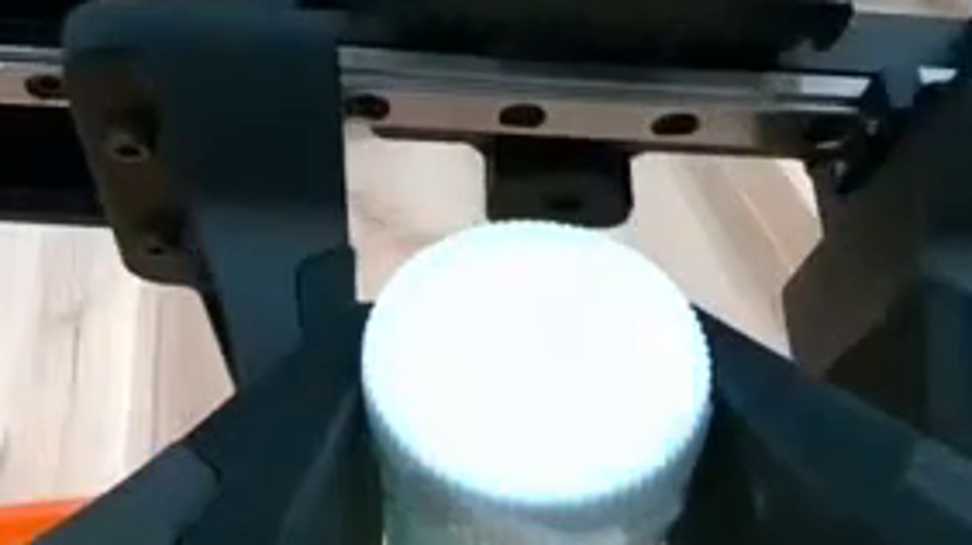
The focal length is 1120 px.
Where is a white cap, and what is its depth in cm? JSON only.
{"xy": [535, 350], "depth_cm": 8.6}
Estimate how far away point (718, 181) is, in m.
0.456
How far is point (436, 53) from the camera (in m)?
0.142
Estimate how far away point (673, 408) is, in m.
0.082
